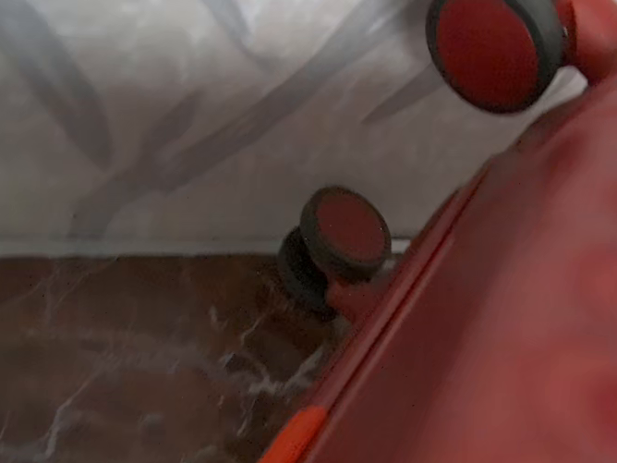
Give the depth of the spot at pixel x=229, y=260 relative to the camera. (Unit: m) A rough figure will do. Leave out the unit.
0.38
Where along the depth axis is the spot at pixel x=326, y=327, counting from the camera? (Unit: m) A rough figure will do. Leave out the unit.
0.38
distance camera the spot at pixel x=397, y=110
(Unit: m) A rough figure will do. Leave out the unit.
0.35
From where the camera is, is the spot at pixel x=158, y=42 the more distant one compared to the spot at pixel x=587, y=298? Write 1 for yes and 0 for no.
1
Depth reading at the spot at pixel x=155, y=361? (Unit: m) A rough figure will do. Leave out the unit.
0.33
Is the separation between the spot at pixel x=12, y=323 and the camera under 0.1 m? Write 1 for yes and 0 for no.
0
